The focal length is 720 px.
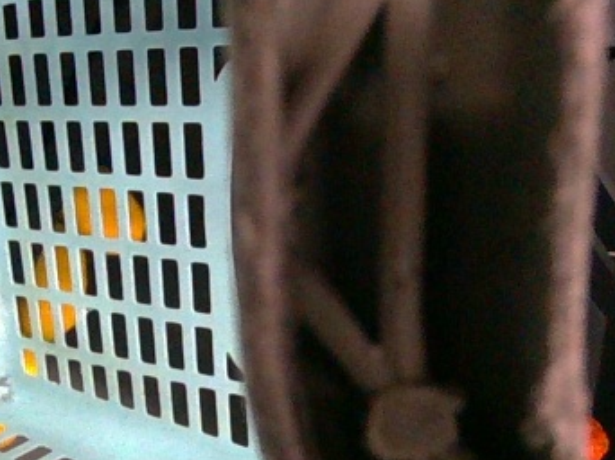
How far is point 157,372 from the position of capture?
0.999 ft

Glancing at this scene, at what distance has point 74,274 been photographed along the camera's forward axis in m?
0.313

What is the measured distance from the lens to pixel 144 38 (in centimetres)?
27.3

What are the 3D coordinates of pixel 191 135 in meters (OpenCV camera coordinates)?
(-0.044, -0.035, 0.274)

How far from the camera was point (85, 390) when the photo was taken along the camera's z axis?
32.4 cm

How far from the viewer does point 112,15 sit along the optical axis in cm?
27.5

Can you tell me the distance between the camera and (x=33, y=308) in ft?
1.074

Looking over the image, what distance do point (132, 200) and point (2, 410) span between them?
0.129 m

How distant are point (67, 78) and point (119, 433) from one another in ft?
0.503

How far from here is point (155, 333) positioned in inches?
11.86

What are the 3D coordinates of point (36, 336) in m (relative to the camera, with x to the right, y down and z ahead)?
(-0.127, 0.050, 0.331)

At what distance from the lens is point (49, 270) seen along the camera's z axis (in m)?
0.319

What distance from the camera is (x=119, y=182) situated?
291mm

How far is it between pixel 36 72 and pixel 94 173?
47 millimetres

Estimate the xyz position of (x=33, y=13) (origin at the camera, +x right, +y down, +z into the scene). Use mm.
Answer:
(-110, -87, 291)
